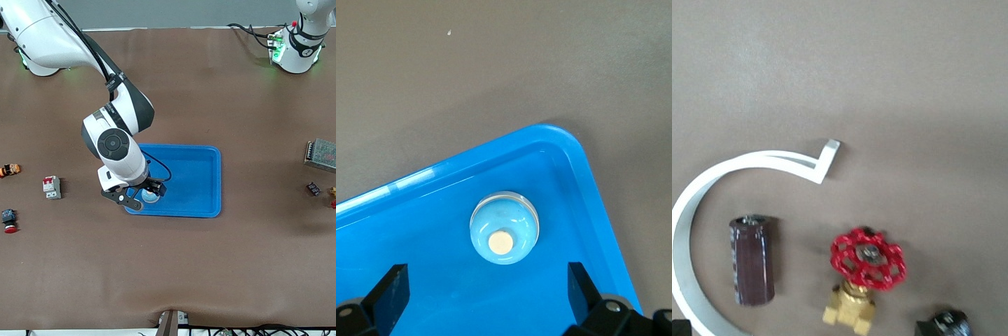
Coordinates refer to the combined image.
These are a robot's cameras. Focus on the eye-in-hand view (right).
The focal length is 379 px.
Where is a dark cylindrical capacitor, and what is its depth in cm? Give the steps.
Location: (751, 260)
Edges: (749, 214), (754, 305)
Size in pixels = sqrt((754 - 749)^2 + (305 - 214)^2) = 91 px
Physical size ≈ 6.5 cm
Depth = focal length * physical size / size in pixels = 379 * 6.5 / 91 = 27.1 cm
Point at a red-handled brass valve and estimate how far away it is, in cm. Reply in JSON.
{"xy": [868, 260], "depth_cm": 24.3}
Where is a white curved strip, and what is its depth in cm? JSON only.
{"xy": [679, 252], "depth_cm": 29.0}
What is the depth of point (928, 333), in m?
0.136
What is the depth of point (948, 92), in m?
0.245
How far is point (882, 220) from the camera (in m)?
0.271
